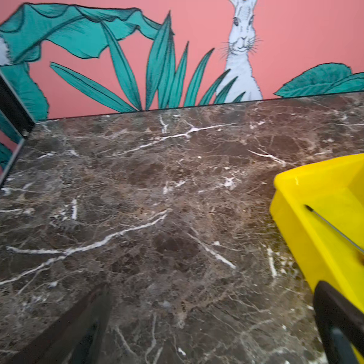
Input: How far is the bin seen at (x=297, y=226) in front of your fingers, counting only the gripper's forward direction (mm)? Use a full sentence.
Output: Projected onto the approach axis, the distance from the fingertips to the bin seen at (x=297, y=226) comes to 141 mm.
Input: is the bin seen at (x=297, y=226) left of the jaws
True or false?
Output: False.
